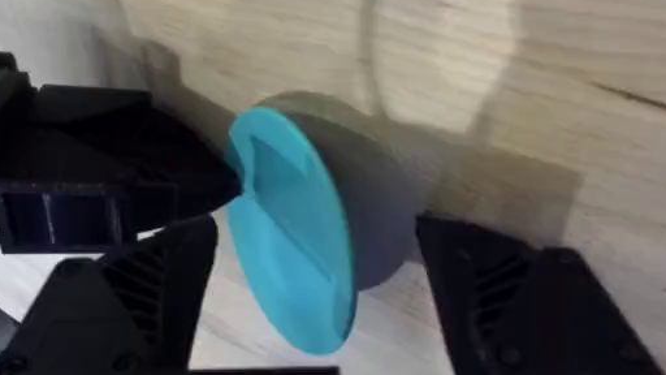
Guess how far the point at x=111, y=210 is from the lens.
roughly 189 millimeters

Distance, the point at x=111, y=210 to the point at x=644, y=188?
roughly 196 millimeters

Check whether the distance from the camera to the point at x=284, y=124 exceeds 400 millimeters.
no

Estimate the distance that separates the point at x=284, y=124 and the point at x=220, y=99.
roughly 65 millimeters

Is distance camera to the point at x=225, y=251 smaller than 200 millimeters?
no

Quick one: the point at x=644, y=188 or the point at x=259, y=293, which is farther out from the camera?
the point at x=259, y=293

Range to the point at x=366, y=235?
roughly 232 millimeters

